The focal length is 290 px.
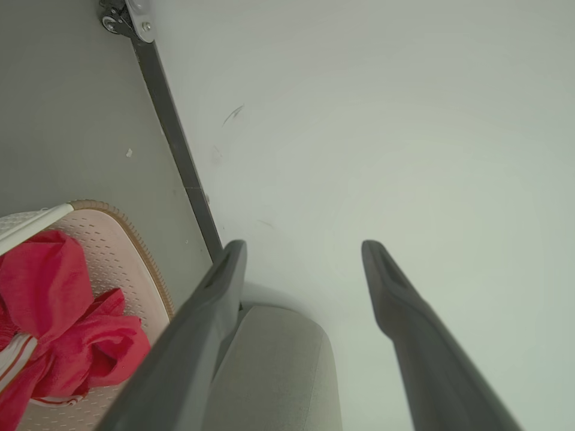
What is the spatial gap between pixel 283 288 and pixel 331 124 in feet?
1.564

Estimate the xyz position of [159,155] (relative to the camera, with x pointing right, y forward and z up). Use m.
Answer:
(-0.271, 0.641, 0.127)

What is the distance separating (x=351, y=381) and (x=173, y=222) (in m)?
0.759

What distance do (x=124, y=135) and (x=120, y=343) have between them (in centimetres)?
36.5

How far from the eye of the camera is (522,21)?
1.222ft

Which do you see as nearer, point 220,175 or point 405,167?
point 405,167

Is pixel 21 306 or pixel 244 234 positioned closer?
pixel 21 306

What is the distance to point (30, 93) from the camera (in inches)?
15.59

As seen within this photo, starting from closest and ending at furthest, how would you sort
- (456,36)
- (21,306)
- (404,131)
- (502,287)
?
(21,306) < (456,36) < (404,131) < (502,287)

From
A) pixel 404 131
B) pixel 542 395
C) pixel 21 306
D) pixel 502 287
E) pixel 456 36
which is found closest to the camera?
pixel 21 306

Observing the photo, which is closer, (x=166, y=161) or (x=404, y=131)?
(x=404, y=131)

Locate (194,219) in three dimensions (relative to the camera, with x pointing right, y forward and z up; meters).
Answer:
(-0.234, 0.768, -0.012)

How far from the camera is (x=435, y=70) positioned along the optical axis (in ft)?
1.447

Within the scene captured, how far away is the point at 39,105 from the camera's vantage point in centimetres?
40.8

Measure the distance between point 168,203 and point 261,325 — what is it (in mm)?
374

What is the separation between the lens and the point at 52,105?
0.425 m

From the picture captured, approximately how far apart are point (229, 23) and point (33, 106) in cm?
31.6

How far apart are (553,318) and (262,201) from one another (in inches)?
28.08

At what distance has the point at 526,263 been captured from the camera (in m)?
0.565

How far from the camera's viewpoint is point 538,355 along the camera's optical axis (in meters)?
0.671

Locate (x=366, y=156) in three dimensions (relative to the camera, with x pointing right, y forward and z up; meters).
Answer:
(0.151, 0.550, 0.113)

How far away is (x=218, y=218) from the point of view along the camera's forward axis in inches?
29.45

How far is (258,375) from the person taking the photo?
644 mm
